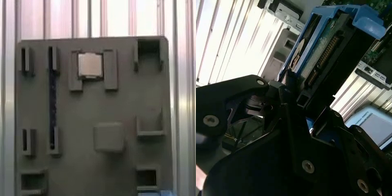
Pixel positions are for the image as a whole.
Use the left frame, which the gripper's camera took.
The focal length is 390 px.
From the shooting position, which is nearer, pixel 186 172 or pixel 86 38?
pixel 186 172

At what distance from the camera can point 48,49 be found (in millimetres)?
530

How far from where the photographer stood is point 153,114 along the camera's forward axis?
52.2cm

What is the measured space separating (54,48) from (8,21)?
91mm

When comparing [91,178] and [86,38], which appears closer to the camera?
[91,178]

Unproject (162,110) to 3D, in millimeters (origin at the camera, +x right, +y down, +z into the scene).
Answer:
(88, 17, 522)

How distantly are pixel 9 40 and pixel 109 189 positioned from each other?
0.251 m

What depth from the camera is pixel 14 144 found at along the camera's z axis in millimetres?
543

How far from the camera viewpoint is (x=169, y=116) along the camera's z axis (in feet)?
1.715

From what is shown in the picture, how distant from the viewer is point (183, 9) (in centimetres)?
55.5

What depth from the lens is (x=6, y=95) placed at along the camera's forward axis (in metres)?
0.558

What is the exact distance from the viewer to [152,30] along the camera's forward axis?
553mm

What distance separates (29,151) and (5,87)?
0.106 m

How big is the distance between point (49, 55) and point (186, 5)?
204 millimetres

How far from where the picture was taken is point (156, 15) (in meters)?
0.557

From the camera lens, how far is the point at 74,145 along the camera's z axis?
52.4cm

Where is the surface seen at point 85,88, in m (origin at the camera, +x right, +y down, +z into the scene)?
(-0.015, -0.011, 0.537)

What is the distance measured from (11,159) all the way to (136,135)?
0.176 meters

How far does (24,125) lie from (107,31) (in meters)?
0.173

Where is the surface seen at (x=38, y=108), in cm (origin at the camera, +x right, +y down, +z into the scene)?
(-8.0, 1.5, 53.9)
